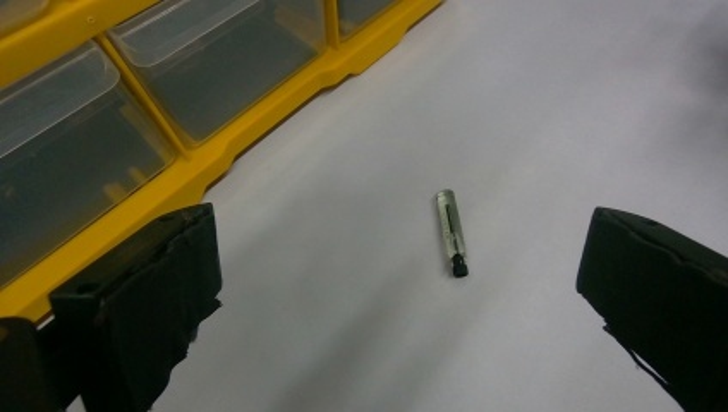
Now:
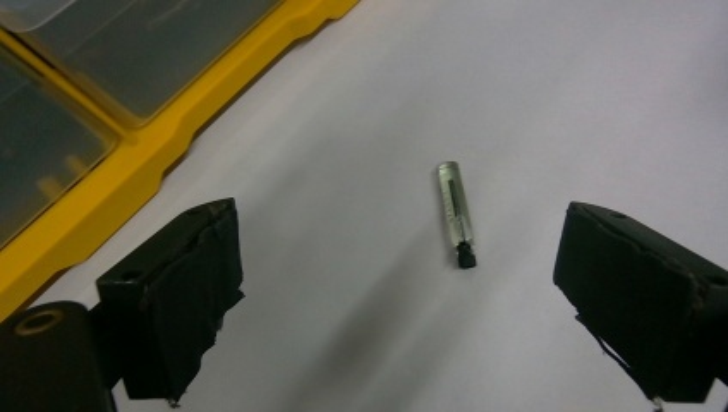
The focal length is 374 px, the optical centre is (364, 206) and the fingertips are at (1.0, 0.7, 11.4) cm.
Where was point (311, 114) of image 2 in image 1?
[332, 147]
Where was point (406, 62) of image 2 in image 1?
[412, 110]
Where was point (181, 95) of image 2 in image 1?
[230, 123]
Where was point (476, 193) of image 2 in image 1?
[468, 216]
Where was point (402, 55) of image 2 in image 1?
[409, 105]
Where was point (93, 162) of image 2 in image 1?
[152, 173]
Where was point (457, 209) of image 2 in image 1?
[452, 228]
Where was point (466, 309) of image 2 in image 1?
[459, 312]
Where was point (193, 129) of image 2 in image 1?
[236, 152]
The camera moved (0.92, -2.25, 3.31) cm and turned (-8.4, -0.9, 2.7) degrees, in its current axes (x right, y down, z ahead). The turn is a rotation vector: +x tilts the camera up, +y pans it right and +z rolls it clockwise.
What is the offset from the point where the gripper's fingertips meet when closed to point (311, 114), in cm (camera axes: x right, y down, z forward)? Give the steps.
Same point in image 1: (332, 147)
Lens distortion: small
Corrected for the turn = (332, 147) rotated by (8.4, 0.9, -2.7) degrees = (333, 91)
Disparity in y = 91 - 114 = -23 px
Pixels from centre = 91 - 206 = -115 px
Depth = (focal length * move down - pixels from centre * move ahead) / disparity = (374 * (-2.25) - (-115) * 3.31) / (-23) = (-841.5 - (-380.65)) / (-23) = -460.85 / (-23) = 20.0 cm
Right of the camera = (x - centre x) * depth / focal length = (311 - 364) * 20.0 / 374 = -2.8 cm
Down from the camera = (y - centre y) * depth / focal length = (114 - 206) * 20.0 / 374 = -4.9 cm
From the fingertips = (right, down, depth) - fingertips = (-2.8, -4.9, 20.0) - (1.0, 0.7, 11.4) = (-3.8, -5.6, 8.6) cm
If I closed now, would that point be between the fingertips? no
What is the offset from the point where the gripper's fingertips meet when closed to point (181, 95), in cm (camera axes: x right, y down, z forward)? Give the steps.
Same point in image 1: (230, 123)
Lens distortion: small
Corrected for the turn = (230, 123) rotated by (8.4, 0.9, -2.7) degrees = (226, 70)
Disparity in x = 226 - 181 = 45 px
Pixels from centre = 226 - 364 = -138 px
Depth = (focal length * move right - pixels from centre * move ahead) / disparity = (374 * 0.92 - (-138) * 3.31) / 45 = (344.08 - (-456.78)) / 45 = 800.86 / 45 = 17.8 cm
Right of the camera = (x - centre x) * depth / focal length = (181 - 364) * 17.8 / 374 = -8.7 cm
Down from the camera = (y - centre y) * depth / focal length = (95 - 206) * 17.8 / 374 = -5.3 cm
From the fingertips = (right, down, depth) - fingertips = (-8.7, -5.3, 17.8) - (1.0, 0.7, 11.4) = (-9.7, -6.0, 6.4) cm
If I closed now, would that point be between the fingertips? no
